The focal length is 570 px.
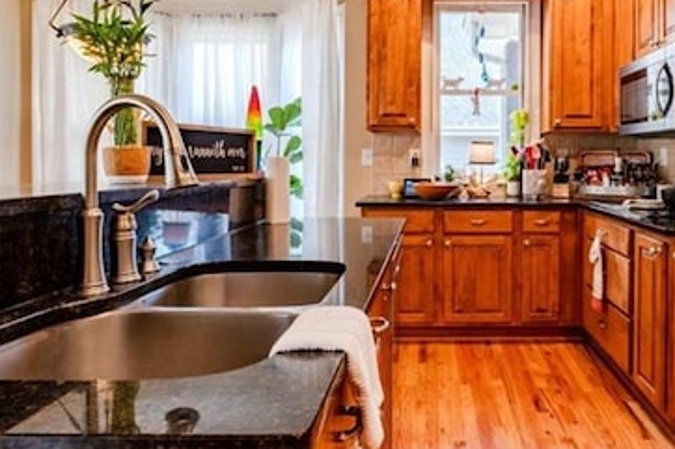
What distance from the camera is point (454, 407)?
2689 mm

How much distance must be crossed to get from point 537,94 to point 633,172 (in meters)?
0.87

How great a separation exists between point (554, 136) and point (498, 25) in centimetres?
92

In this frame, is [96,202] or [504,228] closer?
[96,202]

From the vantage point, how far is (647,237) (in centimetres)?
236

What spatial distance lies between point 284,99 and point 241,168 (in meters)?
2.65

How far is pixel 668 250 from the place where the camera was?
2.18 meters

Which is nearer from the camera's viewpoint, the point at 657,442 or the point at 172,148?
the point at 172,148

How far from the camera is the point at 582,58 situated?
11.7 feet

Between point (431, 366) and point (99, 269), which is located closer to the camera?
point (99, 269)

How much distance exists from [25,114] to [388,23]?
2.84 meters

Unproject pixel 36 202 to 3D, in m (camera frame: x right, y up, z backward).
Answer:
(-0.55, 0.05, -1.18)

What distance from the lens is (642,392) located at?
2.48m

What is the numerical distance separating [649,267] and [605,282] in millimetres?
548

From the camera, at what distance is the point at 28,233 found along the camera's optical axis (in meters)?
1.18

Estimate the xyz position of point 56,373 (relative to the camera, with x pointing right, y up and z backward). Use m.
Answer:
(-0.47, -0.25, -1.11)

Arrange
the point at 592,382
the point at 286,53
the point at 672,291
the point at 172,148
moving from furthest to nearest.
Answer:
1. the point at 286,53
2. the point at 592,382
3. the point at 672,291
4. the point at 172,148

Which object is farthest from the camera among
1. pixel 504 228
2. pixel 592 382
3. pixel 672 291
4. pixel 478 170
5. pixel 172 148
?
pixel 478 170

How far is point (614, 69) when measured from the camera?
137 inches

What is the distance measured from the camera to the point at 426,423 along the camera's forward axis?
2545 mm

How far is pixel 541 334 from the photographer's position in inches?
138

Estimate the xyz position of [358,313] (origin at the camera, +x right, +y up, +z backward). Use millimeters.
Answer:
(40, -143, -952)

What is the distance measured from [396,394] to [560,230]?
4.66 feet
